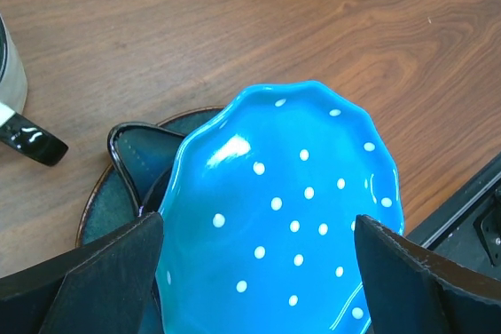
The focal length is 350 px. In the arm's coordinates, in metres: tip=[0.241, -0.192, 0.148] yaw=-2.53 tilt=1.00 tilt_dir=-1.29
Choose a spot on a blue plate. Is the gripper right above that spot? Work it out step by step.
Blue plate: pixel (272, 182)
Where the gripper would land: (215, 213)
Error right in the picture ≈ 0.040 m
Error up in the picture ≈ 0.018 m
Picture right, in the arm's axes = (cos(yaw), sin(yaw)) = (cos(-2.53), sin(-2.53)) = (-0.819, -0.574)
Picture up, in the arm's axes = (-sin(yaw), cos(yaw)) = (0.574, -0.819)
Move = error right * picture right + error up * picture up = 0.040 * (-0.819, -0.574) + 0.018 * (0.574, -0.819) = (-0.022, -0.038) m
Target = tip + move = (0.241, -0.192) + (-0.022, -0.038) = (0.219, -0.230) m
Distance to move = sqrt((-0.022)^2 + (-0.038)^2) = 0.044 m
Lined up (within 0.02 m)? 0.044 >= 0.02, so no
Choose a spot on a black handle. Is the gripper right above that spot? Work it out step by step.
Black handle: pixel (24, 136)
Where the gripper would land: (215, 213)
Error right in the picture ≈ -0.094 m
Error up in the picture ≈ 0.038 m
Picture right, in the arm's axes = (cos(yaw), sin(yaw)) = (cos(-2.53), sin(-2.53)) = (-0.819, -0.574)
Picture up, in the arm's axes = (-sin(yaw), cos(yaw)) = (0.574, -0.819)
Move = error right * picture right + error up * picture up = -0.094 * (-0.819, -0.574) + 0.038 * (0.574, -0.819) = (0.099, 0.023) m
Target = tip + move = (0.241, -0.192) + (0.099, 0.023) = (0.340, -0.169) m
Distance to move = sqrt(0.099^2 + 0.023^2) = 0.102 m
Lined up (within 0.02 m)? 0.102 >= 0.02, so no
